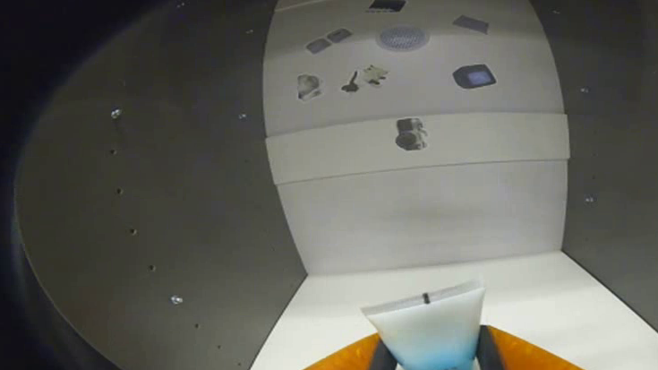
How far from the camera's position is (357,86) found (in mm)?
335

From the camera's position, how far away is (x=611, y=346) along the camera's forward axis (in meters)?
0.11

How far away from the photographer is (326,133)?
1.150ft

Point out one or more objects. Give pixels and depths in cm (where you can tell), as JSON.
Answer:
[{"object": "open cabinet", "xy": [148, 205]}, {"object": "tube", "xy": [434, 339]}, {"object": "pale back wall", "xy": [427, 213], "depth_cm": 33.1}, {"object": "white cabinet floor", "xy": [561, 302], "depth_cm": 18.4}]

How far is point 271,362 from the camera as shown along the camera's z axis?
0.22 meters

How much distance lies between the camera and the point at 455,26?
28.8 cm

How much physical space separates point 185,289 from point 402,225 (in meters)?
0.26

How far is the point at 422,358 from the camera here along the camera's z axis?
10.1 cm

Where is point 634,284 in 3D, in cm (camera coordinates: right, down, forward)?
(24.6, 8.6, 12.9)

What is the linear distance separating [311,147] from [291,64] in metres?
0.13

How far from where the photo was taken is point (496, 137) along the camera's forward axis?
290 mm

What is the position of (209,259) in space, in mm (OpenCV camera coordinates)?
(-112, 68, 244)

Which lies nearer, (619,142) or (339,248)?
(619,142)

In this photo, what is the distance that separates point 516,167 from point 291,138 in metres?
0.27

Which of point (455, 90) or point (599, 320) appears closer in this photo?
point (599, 320)

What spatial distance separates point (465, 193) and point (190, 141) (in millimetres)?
302

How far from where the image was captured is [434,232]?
1.091 ft

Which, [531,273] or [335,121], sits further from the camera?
[335,121]
